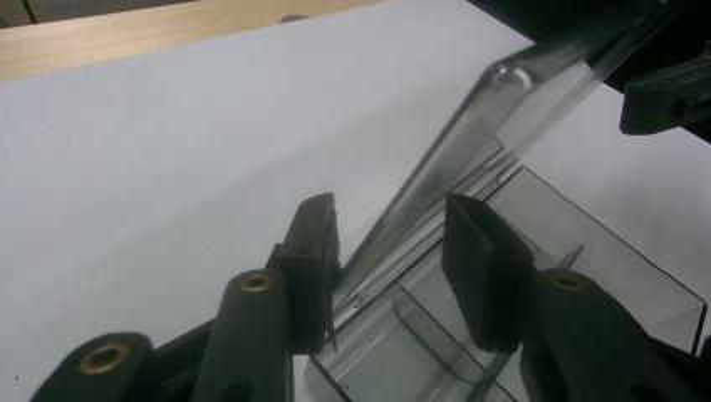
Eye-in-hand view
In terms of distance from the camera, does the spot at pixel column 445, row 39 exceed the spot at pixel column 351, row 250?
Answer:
Yes
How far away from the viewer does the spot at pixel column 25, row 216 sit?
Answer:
18.9 centimetres
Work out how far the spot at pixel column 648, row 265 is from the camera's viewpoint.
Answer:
20.7 centimetres
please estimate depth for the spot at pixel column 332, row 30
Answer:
37.6 centimetres
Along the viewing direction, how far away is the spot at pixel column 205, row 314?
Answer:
18.0 centimetres
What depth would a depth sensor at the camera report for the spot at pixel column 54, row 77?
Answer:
25.1 centimetres
